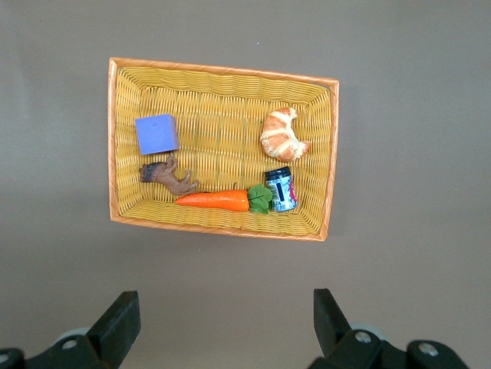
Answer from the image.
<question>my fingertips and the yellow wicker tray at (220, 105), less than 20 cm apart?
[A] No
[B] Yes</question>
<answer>A</answer>
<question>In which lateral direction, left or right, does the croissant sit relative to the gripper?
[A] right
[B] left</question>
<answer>A</answer>
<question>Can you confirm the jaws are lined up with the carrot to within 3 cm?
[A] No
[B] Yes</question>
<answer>B</answer>
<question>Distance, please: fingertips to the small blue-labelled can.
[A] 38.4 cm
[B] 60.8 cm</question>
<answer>A</answer>
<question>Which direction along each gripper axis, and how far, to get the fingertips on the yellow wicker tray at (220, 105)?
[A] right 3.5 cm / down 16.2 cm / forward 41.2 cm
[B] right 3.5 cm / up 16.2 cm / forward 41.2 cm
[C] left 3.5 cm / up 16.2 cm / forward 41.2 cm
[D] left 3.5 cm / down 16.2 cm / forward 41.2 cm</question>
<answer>C</answer>
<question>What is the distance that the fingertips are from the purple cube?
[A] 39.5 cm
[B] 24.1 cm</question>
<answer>A</answer>
